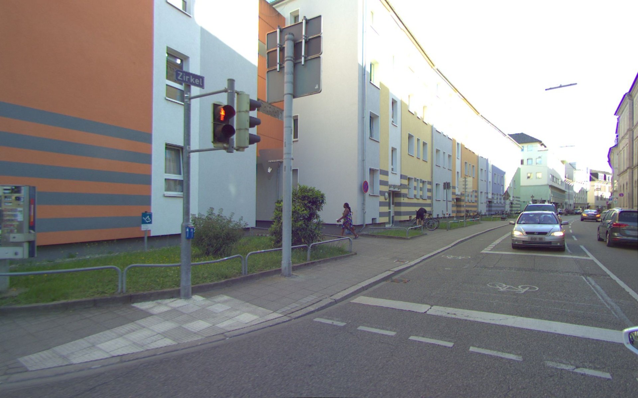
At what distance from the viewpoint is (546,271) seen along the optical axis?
7797mm

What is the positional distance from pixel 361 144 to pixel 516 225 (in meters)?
7.41

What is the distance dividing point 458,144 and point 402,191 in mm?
16090

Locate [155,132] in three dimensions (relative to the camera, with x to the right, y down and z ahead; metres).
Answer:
(-4.81, -1.91, 9.46)

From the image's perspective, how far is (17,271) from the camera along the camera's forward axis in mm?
6124

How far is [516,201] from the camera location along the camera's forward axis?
60359 millimetres

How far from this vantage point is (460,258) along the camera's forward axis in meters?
9.92

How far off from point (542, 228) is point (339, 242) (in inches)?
289

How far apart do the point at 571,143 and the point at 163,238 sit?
154 ft

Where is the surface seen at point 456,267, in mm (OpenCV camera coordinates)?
(3562, 1675, 8630)

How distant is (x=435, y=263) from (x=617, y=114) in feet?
169

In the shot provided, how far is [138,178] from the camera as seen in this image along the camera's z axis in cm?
903

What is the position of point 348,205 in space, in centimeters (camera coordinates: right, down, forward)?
(118, 16, 1442)

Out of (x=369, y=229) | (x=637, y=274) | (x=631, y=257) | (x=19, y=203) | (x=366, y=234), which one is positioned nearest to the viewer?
(x=19, y=203)

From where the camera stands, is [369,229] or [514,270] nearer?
[514,270]

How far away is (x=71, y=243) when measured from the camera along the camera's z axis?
7763mm

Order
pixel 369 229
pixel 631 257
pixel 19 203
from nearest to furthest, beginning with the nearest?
pixel 19 203 < pixel 631 257 < pixel 369 229

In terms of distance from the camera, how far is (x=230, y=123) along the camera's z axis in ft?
16.4

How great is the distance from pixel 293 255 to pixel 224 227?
1902mm

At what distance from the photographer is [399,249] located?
37.4ft

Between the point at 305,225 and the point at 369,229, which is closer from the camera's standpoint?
the point at 305,225

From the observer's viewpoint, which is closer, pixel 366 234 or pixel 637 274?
pixel 637 274

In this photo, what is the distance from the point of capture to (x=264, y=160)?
24.9ft
